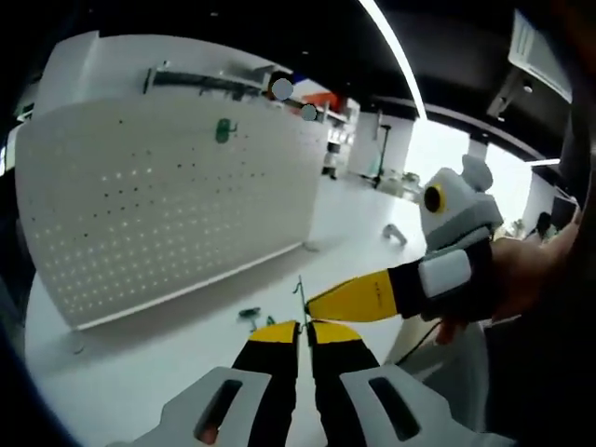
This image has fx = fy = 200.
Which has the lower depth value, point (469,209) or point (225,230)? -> point (469,209)
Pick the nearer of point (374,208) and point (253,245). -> point (253,245)
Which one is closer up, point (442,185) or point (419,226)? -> point (442,185)
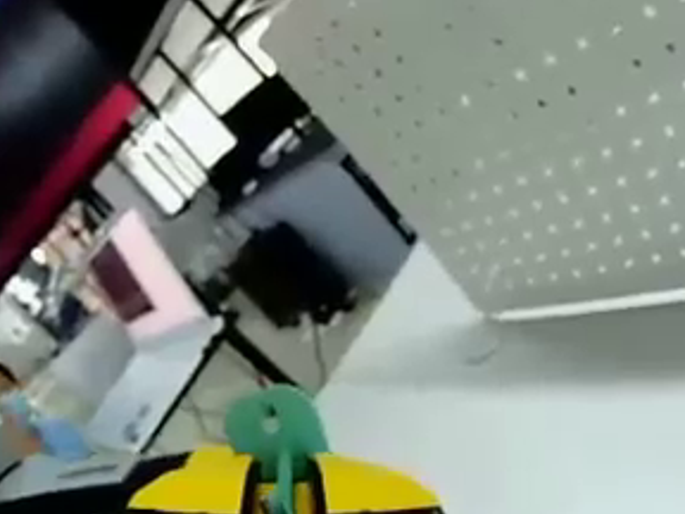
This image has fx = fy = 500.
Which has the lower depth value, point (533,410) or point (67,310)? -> point (533,410)
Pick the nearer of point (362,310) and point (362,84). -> point (362,84)
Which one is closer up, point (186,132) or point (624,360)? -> point (624,360)
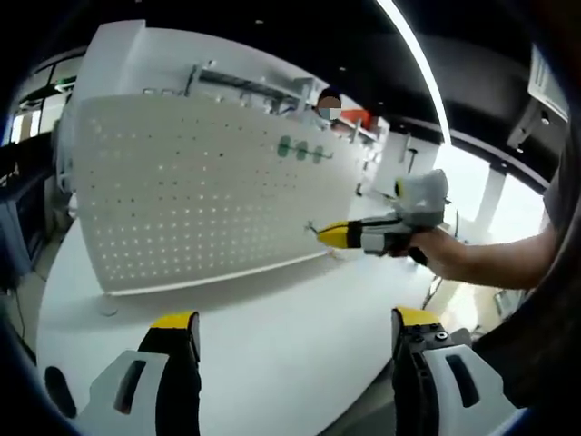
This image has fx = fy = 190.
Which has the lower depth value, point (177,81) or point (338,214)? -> point (338,214)
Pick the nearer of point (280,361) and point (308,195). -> point (280,361)
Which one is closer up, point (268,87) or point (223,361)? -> point (223,361)
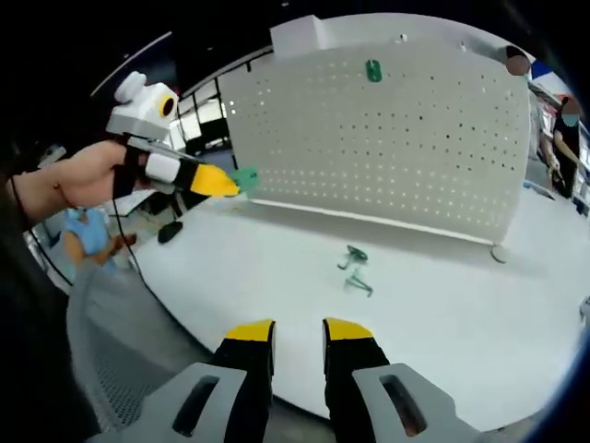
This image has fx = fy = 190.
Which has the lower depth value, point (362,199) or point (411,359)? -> point (411,359)
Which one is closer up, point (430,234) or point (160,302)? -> point (160,302)
